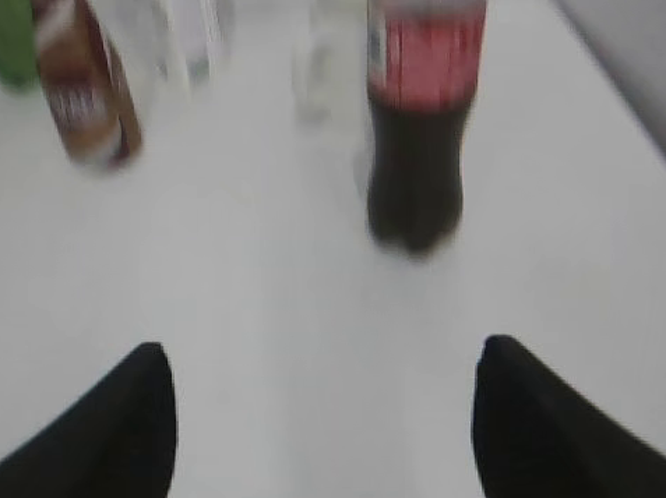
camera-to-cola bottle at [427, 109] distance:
33.7 cm
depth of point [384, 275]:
40.9 cm
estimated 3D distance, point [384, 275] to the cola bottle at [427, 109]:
11.2 cm
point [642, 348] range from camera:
36.8 cm
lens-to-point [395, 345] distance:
37.4 cm
